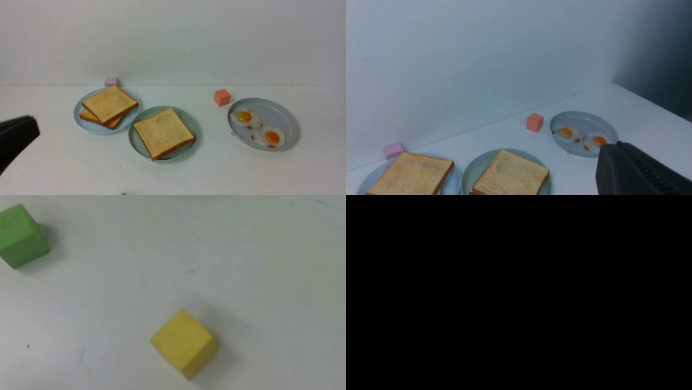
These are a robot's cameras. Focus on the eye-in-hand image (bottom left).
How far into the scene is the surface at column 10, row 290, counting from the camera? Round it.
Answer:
20 inches
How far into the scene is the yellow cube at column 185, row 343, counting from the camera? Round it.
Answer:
17 inches
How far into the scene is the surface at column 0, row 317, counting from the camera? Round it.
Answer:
20 inches
